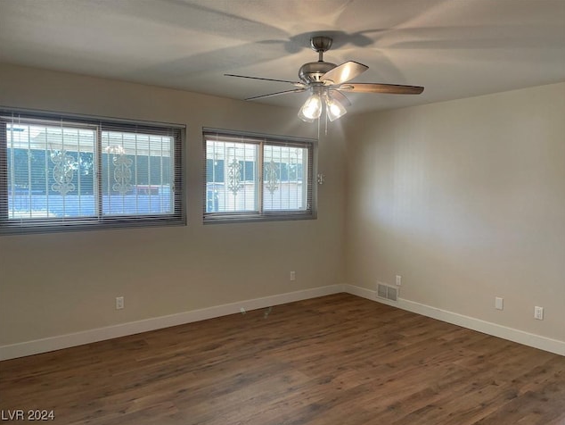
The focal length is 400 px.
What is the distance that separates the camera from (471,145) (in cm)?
399

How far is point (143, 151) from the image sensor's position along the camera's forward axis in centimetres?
382

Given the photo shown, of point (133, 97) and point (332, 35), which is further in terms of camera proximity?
point (133, 97)

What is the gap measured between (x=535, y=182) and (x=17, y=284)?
450cm

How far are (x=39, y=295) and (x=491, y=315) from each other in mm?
4125

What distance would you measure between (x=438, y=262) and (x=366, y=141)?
5.69 feet

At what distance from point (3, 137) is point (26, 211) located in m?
0.61

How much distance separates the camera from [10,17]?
221 centimetres

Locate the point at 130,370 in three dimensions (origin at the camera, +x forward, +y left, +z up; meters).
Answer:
(3.02, 1.16, -1.20)

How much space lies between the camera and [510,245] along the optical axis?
374 cm

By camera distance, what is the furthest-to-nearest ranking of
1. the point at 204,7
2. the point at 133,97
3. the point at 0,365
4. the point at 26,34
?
the point at 133,97
the point at 0,365
the point at 26,34
the point at 204,7

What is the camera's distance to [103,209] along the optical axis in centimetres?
363

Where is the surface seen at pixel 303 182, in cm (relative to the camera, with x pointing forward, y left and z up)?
(506, -27, 38)

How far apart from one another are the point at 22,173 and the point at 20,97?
23.6 inches

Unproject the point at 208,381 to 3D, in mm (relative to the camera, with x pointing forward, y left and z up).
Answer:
(2872, 538, -1220)

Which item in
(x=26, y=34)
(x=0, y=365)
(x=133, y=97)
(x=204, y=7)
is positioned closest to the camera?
(x=204, y=7)

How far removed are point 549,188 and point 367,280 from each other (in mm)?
2328

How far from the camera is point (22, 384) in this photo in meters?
2.79

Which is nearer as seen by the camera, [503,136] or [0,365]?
[0,365]

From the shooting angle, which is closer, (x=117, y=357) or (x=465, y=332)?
(x=117, y=357)

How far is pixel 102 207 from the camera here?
3621mm

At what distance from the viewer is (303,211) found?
5.06 meters

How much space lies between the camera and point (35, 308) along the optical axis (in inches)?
130
